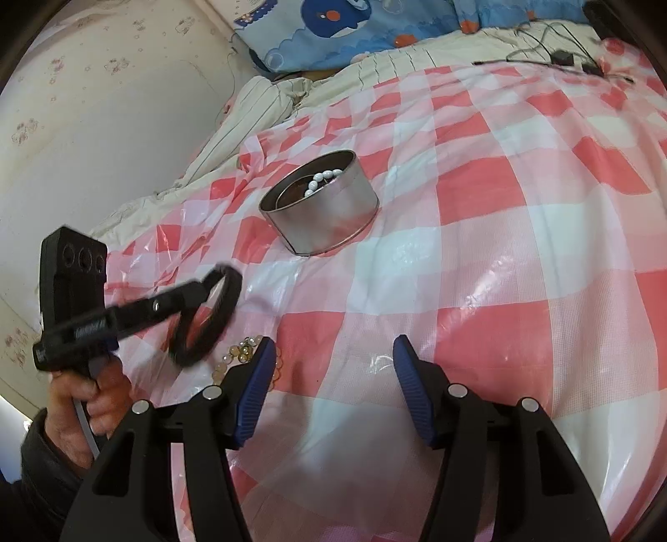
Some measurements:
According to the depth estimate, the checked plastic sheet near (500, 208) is 12 cm from the camera.
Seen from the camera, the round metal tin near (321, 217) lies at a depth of 19 cm.
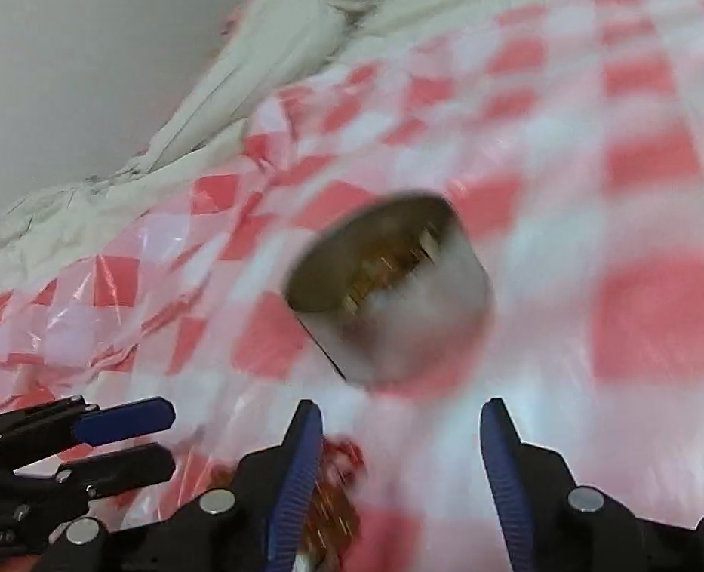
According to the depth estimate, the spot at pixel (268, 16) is 75 cm from the camera.
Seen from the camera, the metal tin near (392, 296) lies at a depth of 19 cm.
